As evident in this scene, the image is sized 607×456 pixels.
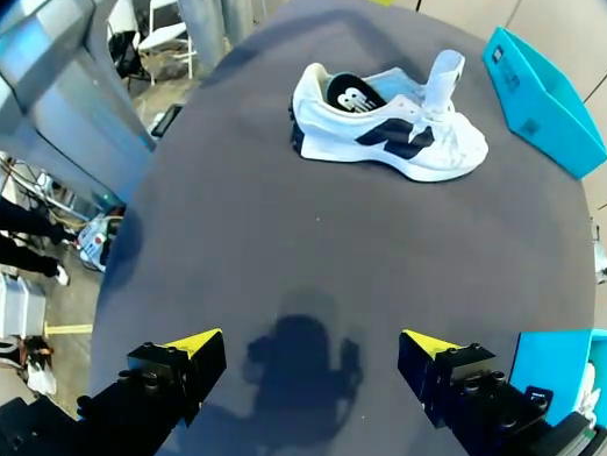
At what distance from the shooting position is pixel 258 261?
0.287 m

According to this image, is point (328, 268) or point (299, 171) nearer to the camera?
point (328, 268)

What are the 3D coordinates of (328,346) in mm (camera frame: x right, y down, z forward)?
(28, 133, 252)

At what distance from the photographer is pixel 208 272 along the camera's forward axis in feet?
0.933

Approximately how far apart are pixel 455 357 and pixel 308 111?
26.9 cm

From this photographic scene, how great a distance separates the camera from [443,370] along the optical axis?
2.56 inches

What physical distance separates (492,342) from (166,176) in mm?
539

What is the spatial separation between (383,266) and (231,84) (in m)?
0.415

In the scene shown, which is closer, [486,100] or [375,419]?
[375,419]

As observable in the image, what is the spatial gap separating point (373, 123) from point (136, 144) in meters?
0.664

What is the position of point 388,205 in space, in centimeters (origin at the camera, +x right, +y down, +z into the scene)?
(11.1, -3.1, 30.4)

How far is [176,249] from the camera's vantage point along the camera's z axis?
296 millimetres

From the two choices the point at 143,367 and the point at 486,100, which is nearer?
the point at 143,367

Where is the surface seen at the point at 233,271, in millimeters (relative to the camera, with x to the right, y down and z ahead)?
(-85, 52, 284)

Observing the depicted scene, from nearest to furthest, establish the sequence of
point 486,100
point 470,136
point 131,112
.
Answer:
point 470,136
point 486,100
point 131,112

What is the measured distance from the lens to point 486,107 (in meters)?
0.375

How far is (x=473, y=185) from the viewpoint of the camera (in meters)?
0.311

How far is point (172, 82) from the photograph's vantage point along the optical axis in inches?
62.03

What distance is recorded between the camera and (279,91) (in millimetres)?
382

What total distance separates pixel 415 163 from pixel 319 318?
0.754ft

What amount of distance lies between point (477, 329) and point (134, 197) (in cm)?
54.4

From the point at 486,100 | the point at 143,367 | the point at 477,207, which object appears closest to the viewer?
the point at 143,367

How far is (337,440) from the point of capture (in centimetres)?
21.0
